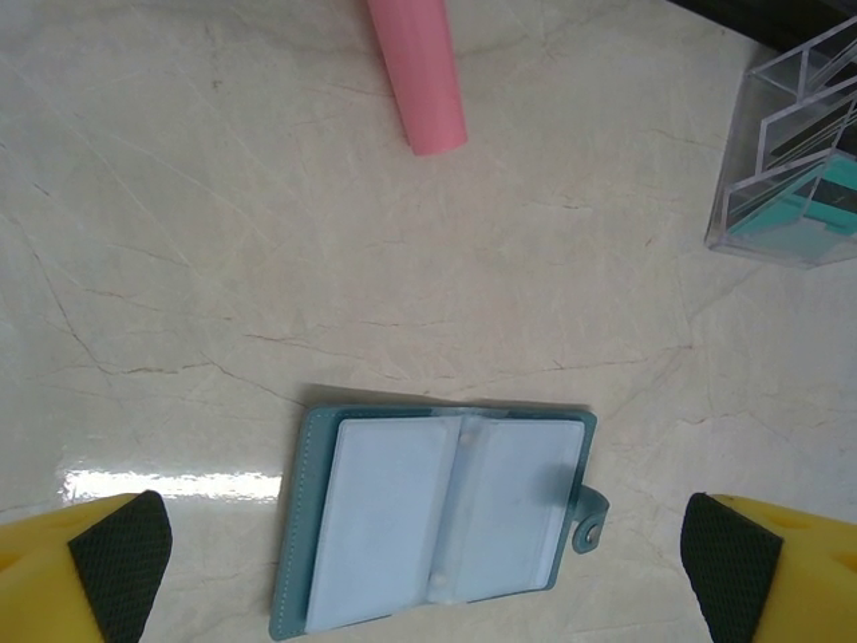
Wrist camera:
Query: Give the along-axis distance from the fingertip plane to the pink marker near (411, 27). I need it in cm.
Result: 13.3 cm along the approach axis.
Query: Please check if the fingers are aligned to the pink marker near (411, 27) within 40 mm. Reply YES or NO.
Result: NO
